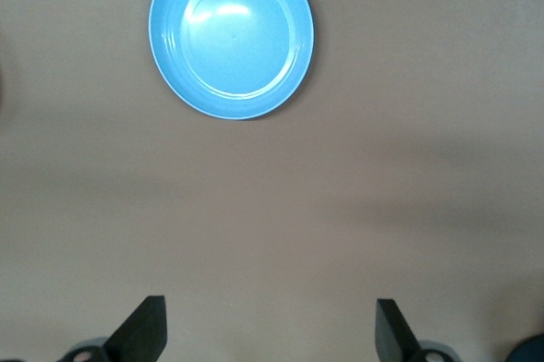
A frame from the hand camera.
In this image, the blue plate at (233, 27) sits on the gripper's left.
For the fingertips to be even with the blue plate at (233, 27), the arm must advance 12.0 inches.
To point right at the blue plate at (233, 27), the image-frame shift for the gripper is up.
